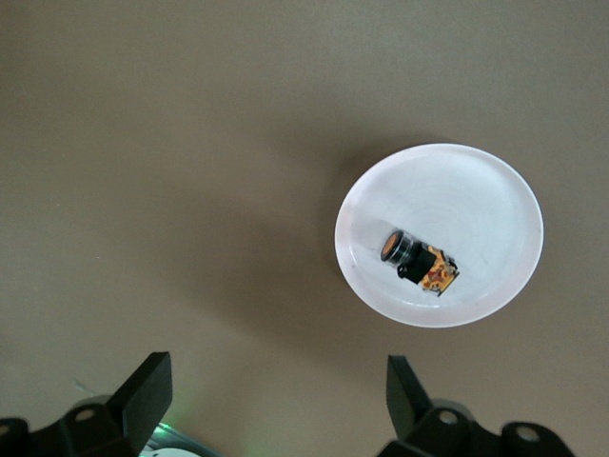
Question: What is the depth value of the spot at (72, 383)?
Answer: 0.558 m.

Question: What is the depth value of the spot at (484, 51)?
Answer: 0.295 m.

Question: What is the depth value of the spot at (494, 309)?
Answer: 0.353 m.

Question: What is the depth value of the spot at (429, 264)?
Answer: 0.335 m.

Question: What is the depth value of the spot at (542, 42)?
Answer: 0.284 m.

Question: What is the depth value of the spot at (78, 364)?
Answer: 0.540 m.

